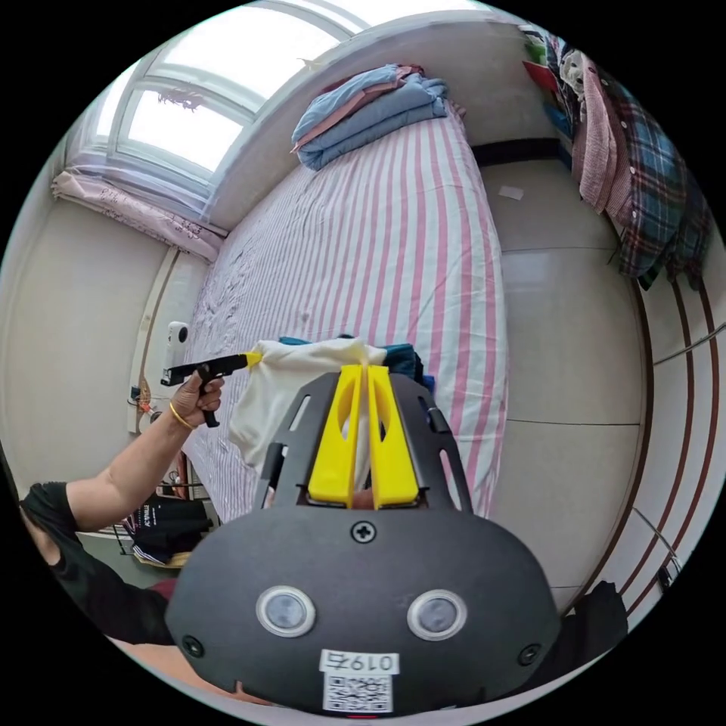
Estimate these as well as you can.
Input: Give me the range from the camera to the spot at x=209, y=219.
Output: ~55.5 inches
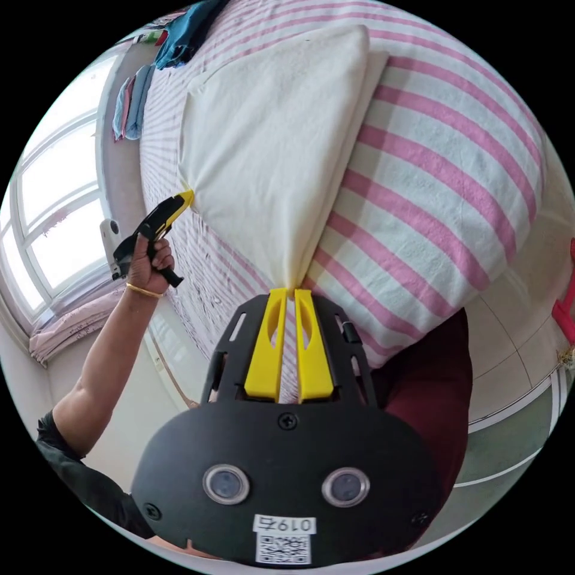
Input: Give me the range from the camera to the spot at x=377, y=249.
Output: ~4.5 inches
